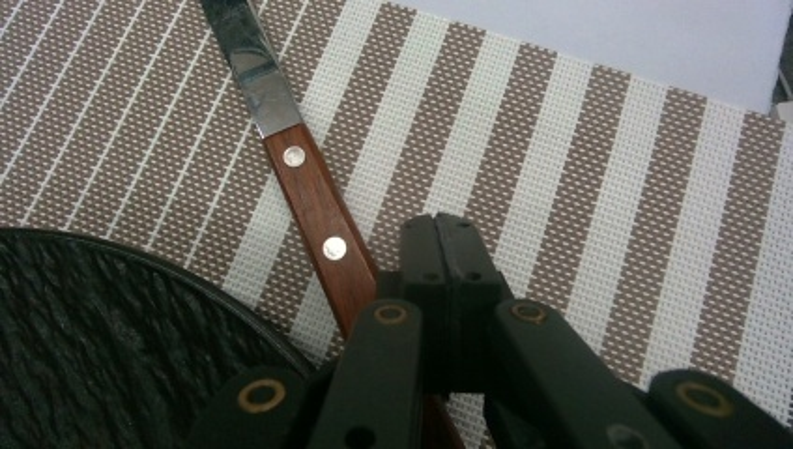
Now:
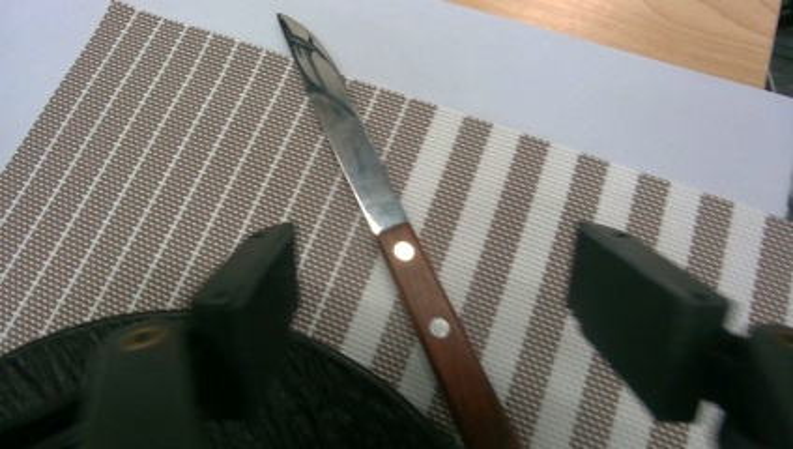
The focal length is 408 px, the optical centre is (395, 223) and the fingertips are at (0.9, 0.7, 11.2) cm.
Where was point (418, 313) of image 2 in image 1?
[309, 232]
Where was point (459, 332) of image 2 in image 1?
[359, 252]
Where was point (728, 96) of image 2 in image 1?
out of view
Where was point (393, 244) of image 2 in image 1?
[282, 150]
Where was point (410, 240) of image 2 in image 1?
[304, 145]
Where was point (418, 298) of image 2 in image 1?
[309, 214]
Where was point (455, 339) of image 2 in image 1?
[353, 262]
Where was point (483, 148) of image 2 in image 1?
[404, 39]
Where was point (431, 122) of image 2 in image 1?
[341, 10]
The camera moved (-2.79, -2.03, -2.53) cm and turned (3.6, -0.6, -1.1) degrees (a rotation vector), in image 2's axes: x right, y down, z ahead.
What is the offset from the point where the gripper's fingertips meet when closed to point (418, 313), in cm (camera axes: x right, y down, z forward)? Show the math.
Match in image 1: (309, 232)
Lens distortion: small
Corrected for the turn = (309, 232) rotated by (-3.6, 0.6, 1.1) degrees = (313, 256)
Shift in x = 313 − 418 = -105 px
Pixels from centre = 313 − 395 = -82 px
Depth = (focal length × move right − pixels from centre × move ahead) ÷ shift = (408 × (-2.79) − (-82) × (-2.53)) ÷ (-105) = (-1138.32 − 207.46) ÷ (-105) = -1345.78 ÷ (-105) = 12.8 cm
Right of the camera = (x − centre x) × depth ÷ focal length = (418 − 395) × 12.8 ÷ 408 = 0.7 cm
Down from the camera = (y − centre y) × depth ÷ focal length = (313 − 223) × 12.8 ÷ 408 = 2.8 cm
Offset = (right, down, depth) − fingertips = (0.7, 2.8, 12.8) − (0.9, 0.7, 11.2) = (-0.2, 2.1, 1.6) cm
Would closing now pinch that exact spot? no
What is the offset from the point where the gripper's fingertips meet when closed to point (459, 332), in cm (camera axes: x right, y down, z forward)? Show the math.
Match in image 1: (359, 252)
Lens distortion: small
Corrected for the turn = (359, 252) rotated by (-3.6, 0.6, 1.1) degrees = (362, 277)
Shift in x = 362 − 459 = -97 px
Pixels from centre = 362 − 395 = -33 px
Depth = (focal length × move right − pixels from centre × move ahead) ÷ shift = (408 × (-2.79) − (-33) × (-2.53)) ÷ (-97) = (-1138.32 − 83.49) ÷ (-97) = -1221.81 ÷ (-97) = 12.6 cm
Right of the camera = (x − centre x) × depth ÷ focal length = (459 − 395) × 12.6 ÷ 408 = 2.0 cm
Down from the camera = (y − centre y) × depth ÷ focal length = (332 − 223) × 12.6 ÷ 408 = 3.4 cm
Offset = (right, down, depth) − fingertips = (2.0, 3.4, 12.6) − (0.9, 0.7, 11.2) = (1.1, 2.7, 1.4) cm
Would closing now pinch that exact spot? no
